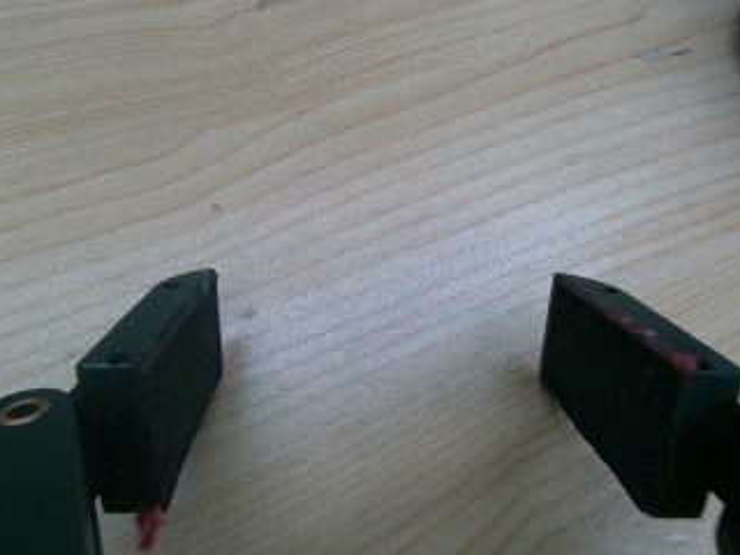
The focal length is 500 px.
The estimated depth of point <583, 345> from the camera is three inches.
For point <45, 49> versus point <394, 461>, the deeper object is point <45, 49>.
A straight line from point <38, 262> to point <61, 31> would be three inches long.
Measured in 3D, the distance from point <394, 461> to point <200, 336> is two inches.
